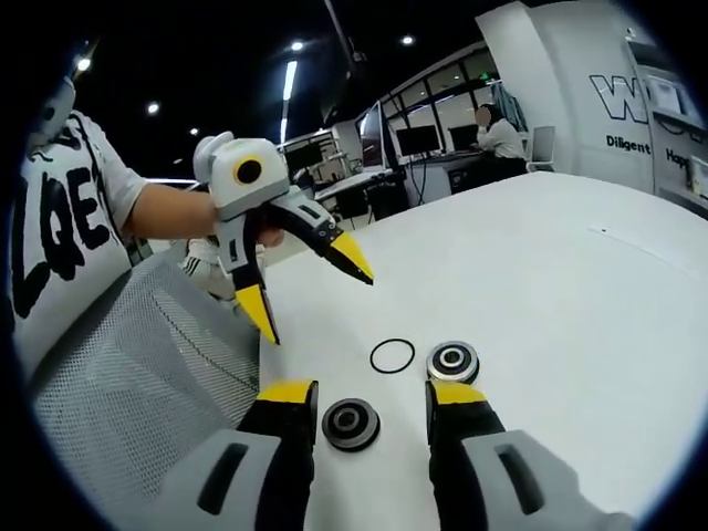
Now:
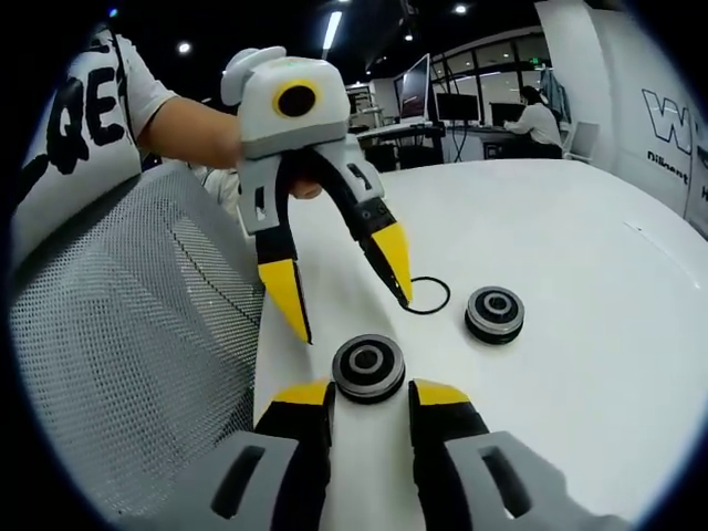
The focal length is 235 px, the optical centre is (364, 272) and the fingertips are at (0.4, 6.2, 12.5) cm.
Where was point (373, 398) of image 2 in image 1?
[357, 446]
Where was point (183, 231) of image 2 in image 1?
[179, 318]
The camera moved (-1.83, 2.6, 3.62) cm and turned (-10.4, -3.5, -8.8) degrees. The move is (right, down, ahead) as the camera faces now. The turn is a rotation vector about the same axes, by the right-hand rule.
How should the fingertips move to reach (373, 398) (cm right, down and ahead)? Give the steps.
Same point in image 1: (357, 446)
Lens distortion: too large to triangulate
Depth by eye ≈ 11.8 cm
Right of the camera ≈ 0.5 cm
Down from the camera ≈ 7.0 cm
Offset = (right, down, depth) − fingertips = (0.5, 7.0, 11.8) − (0.4, 6.2, 12.5) = (0.1, 0.8, -0.7) cm
Between the fingers? yes
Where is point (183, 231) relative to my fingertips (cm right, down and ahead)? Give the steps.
Same point in image 1: (179, 318)
Lens distortion: too large to triangulate
Depth by eye ≈ 18.4 cm
Right of the camera ≈ -18.3 cm
Down from the camera ≈ -4.1 cm
Offset = (right, down, depth) − fingertips = (-18.3, -4.1, 18.4) − (0.4, 6.2, 12.5) = (-18.7, -10.3, 5.9) cm
Between the fingers? no
